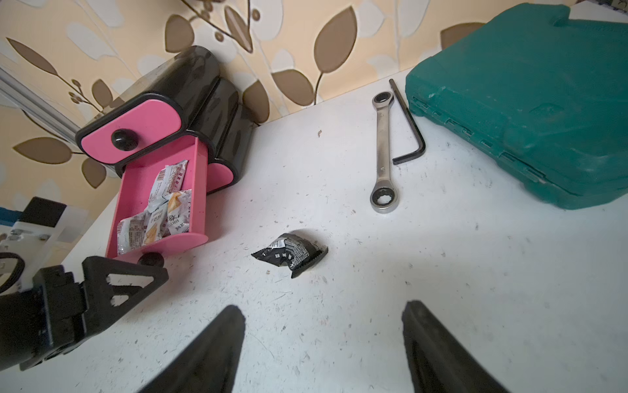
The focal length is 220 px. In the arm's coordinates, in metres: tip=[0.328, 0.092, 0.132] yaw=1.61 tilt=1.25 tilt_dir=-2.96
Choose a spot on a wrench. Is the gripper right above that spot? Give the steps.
Wrench: at (384, 191)
Where the gripper would land: (382, 365)
Error right in the image: about 0.036 m
Error up in the image: about 0.160 m
Image right, in the arm's axes = (cos(yaw), sin(yaw)) = (cos(1.61), sin(1.61)) = (-0.039, 0.999)
Image up, in the arm's axes = (-sin(yaw), cos(yaw)) = (-0.999, -0.039)
Move = error right * image right + error up * image up = 0.036 * (-0.039, 0.999) + 0.160 * (-0.999, -0.039) = (-0.161, 0.030) m
Goal = tip + move = (0.328, 0.092) + (-0.161, 0.030) = (0.167, 0.122) m
Length of the move = sqrt((-0.161)^2 + 0.030^2) = 0.164 m
Lined up (within 0.02 m)? 0.164 >= 0.02, so no
